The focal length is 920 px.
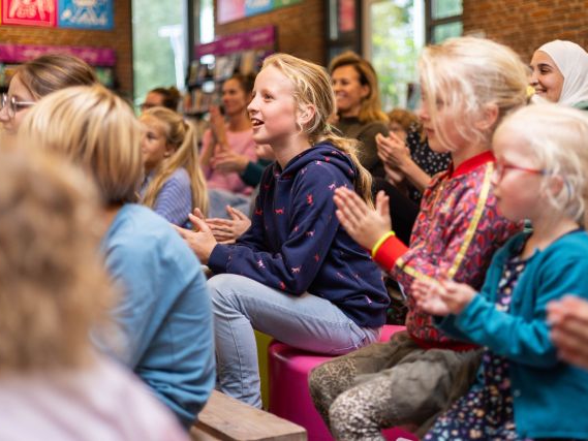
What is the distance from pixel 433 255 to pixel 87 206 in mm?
1119

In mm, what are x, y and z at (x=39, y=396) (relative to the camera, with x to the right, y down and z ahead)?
(-301, 208, 1087)

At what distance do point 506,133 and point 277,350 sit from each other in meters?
1.32

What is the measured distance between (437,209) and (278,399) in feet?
3.41

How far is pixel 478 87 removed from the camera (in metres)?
2.15

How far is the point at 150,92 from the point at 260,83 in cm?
451

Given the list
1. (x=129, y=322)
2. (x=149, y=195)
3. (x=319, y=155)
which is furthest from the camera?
(x=149, y=195)

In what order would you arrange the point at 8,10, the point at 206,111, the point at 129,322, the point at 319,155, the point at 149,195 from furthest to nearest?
1. the point at 206,111
2. the point at 8,10
3. the point at 149,195
4. the point at 319,155
5. the point at 129,322

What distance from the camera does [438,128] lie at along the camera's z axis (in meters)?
2.18

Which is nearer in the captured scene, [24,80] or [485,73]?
[485,73]

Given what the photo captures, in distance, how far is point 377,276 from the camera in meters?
2.93

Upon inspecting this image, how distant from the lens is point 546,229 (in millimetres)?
1891

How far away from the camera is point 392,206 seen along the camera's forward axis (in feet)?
13.2

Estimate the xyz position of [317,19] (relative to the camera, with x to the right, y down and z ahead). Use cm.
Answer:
(29, -243, 1111)

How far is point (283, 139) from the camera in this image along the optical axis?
120 inches

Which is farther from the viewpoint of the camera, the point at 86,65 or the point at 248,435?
the point at 86,65

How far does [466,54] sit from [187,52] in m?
12.6

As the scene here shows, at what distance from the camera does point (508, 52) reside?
2.20 m

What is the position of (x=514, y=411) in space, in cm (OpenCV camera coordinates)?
(44, 38, 184)

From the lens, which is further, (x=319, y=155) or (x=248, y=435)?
(x=319, y=155)

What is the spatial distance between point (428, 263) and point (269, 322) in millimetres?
894

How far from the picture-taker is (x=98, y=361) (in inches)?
46.1

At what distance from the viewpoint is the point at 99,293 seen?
115 cm
